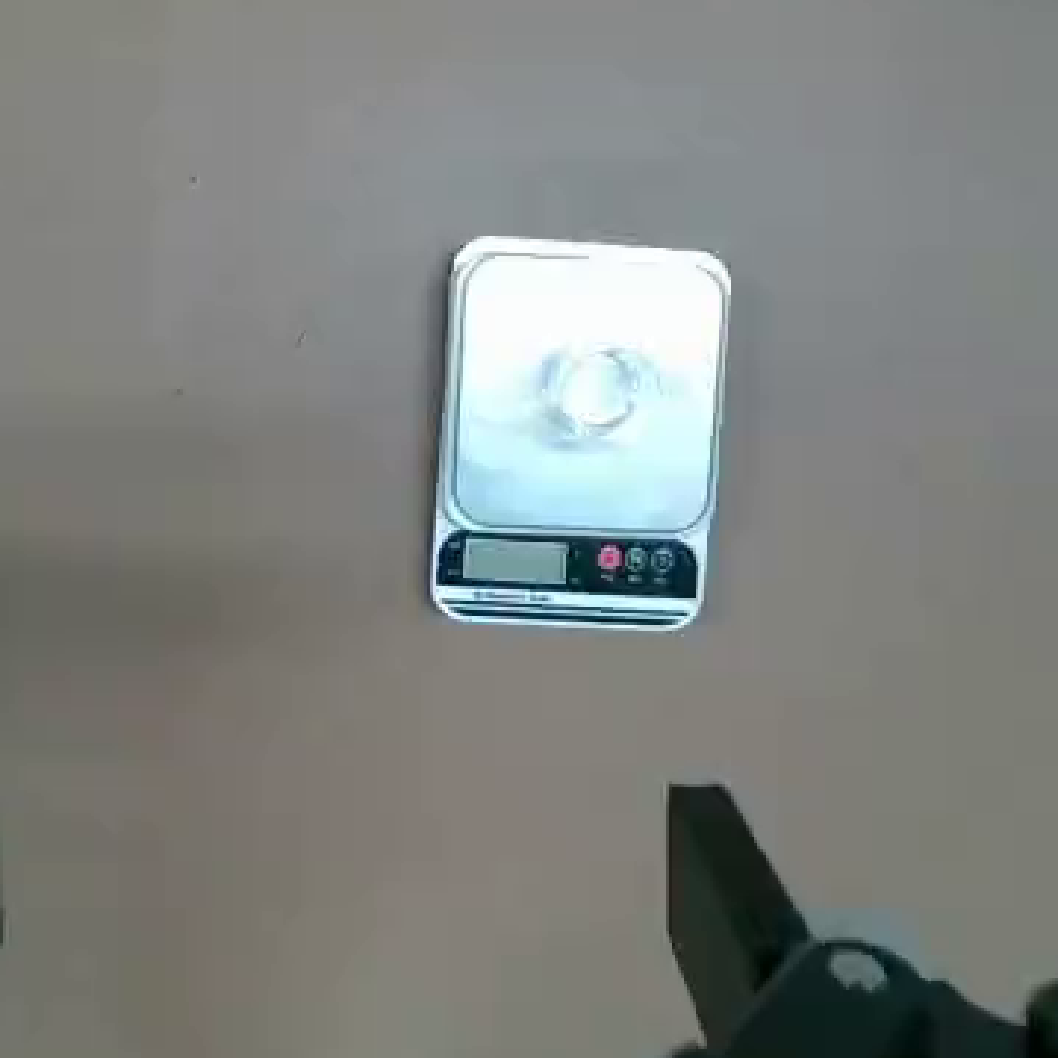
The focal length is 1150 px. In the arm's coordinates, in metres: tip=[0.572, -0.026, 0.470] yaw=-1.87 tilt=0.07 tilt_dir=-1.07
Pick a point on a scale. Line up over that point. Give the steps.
Scale: at (587, 346)
Spot straight below the gripper: (350, 440)
Error right in the image ≈ 0.122 m
Error up in the image ≈ 0.049 m
Image right, in the arm's axes = (cos(yaw), sin(yaw)) = (cos(-1.87), sin(-1.87)) = (-0.295, -0.956)
Image up, in the arm's axes = (-sin(yaw), cos(yaw)) = (0.956, -0.295)
Move = error right × image right + error up × image up = 0.122 × (-0.295, -0.956) + 0.049 × (0.956, -0.295) = (0.011, -0.131) m
Target = tip + move = (0.572, -0.026) + (0.011, -0.131) = (0.583, -0.157) m
Distance to move = √(0.011² + (-0.131)²) = 0.131 m
Lined up before the move (within 0.02 m)? 0.131 ≥ 0.02, so no
